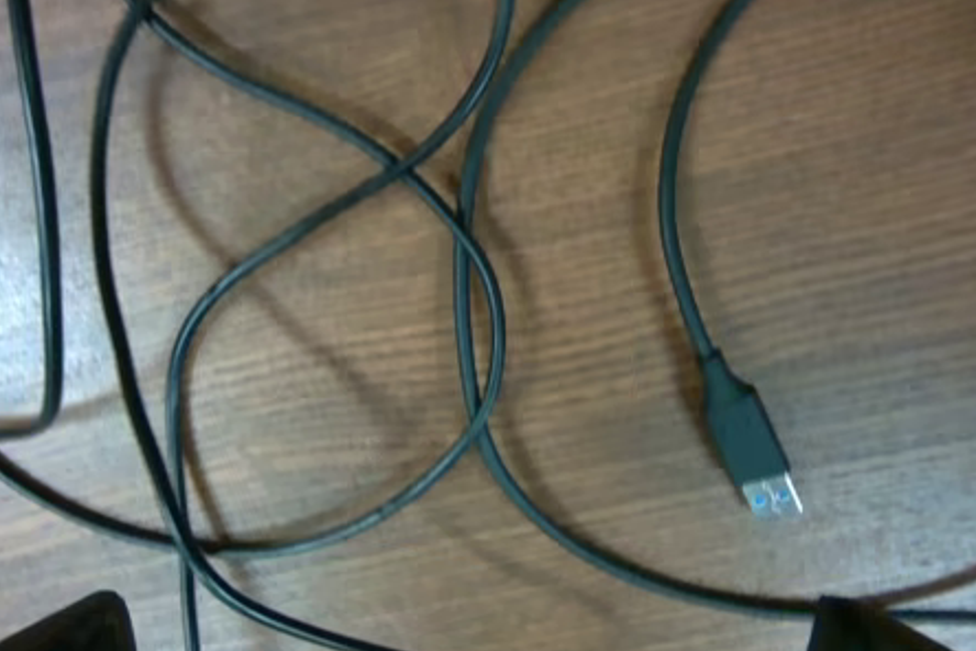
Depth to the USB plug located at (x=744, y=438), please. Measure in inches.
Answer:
7.1 in
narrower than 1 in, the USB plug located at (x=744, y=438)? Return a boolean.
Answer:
True
